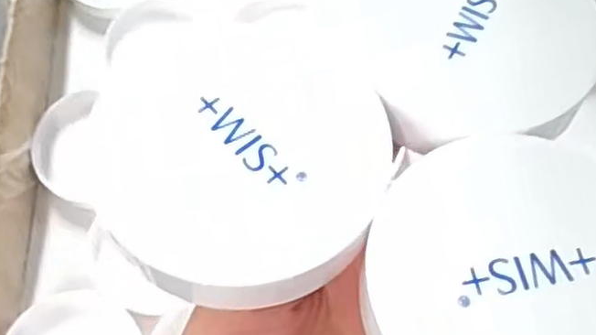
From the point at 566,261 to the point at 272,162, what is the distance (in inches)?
3.01

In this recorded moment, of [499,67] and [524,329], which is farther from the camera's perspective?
[499,67]

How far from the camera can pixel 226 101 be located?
18.9cm

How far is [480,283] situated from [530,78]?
6.5 centimetres

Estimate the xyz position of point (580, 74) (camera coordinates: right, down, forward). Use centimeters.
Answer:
(8.0, -2.6, 19.9)

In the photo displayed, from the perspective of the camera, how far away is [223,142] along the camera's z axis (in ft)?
0.60

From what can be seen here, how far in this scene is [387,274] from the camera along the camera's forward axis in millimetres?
166

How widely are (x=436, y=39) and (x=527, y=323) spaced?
0.09 meters

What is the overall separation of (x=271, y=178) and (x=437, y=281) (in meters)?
0.05

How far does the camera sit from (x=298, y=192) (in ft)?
0.58

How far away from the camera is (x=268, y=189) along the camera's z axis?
178 mm

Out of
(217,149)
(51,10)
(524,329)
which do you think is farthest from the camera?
(51,10)

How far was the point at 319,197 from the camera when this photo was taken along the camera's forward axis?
17.7cm

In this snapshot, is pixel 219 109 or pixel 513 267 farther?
pixel 219 109

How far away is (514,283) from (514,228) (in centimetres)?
1.5

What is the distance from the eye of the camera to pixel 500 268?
168 millimetres

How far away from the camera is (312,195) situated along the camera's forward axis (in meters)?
0.18

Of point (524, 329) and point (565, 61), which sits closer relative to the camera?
point (524, 329)

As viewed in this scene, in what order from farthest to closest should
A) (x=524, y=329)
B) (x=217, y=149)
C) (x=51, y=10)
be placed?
(x=51, y=10)
(x=217, y=149)
(x=524, y=329)

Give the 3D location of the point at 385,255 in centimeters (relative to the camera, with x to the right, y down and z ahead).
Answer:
(2.1, 2.1, 16.8)

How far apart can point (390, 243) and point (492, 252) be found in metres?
0.03

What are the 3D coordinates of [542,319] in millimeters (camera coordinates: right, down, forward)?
(57, 35, 162)

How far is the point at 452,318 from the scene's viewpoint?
16.2 cm
